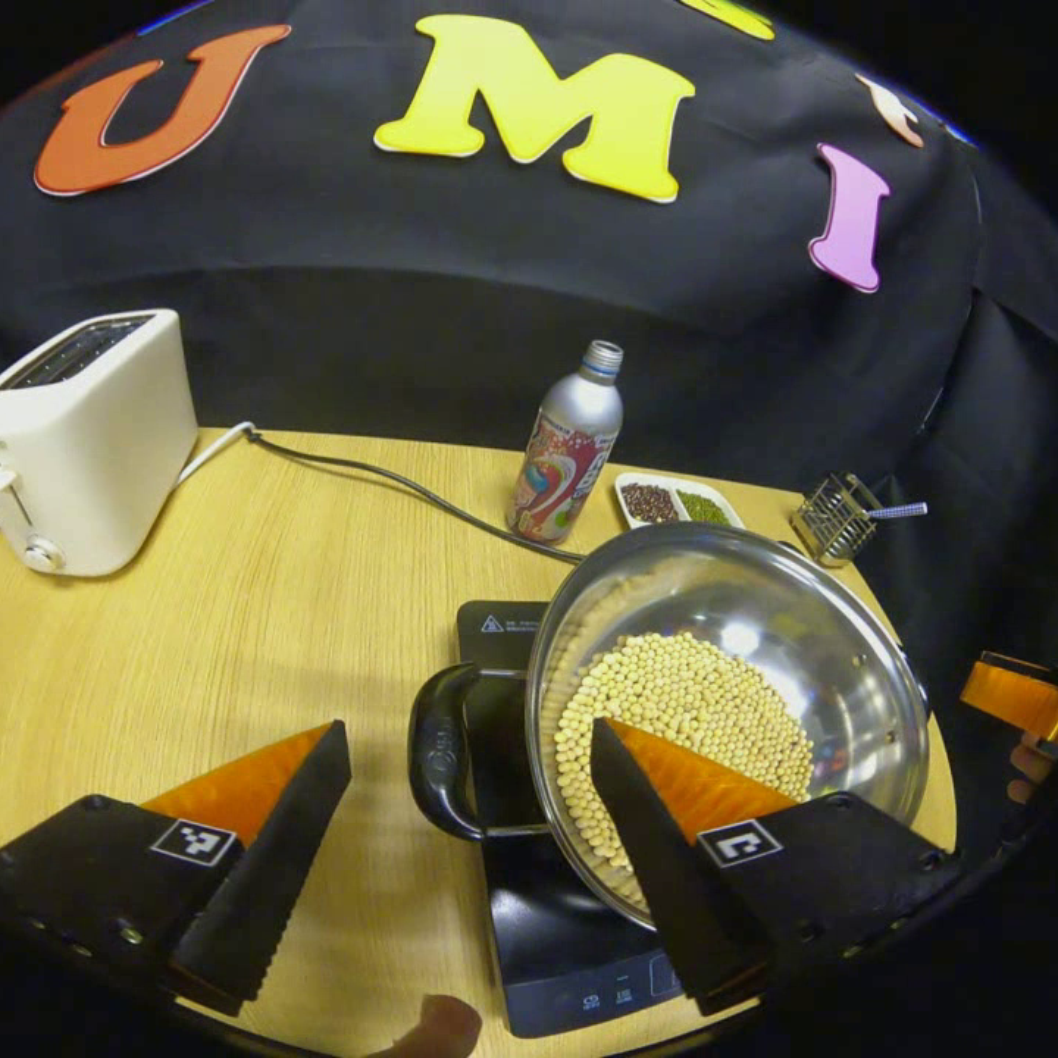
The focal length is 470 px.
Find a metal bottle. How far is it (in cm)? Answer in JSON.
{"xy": [570, 443], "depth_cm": 31.1}
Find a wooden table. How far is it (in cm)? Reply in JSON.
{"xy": [206, 631], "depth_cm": 26.1}
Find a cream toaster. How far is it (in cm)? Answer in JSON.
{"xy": [83, 443], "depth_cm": 19.8}
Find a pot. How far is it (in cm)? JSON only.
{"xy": [839, 647], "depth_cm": 23.4}
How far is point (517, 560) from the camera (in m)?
0.365
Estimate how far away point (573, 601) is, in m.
0.205
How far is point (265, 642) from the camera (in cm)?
26.7
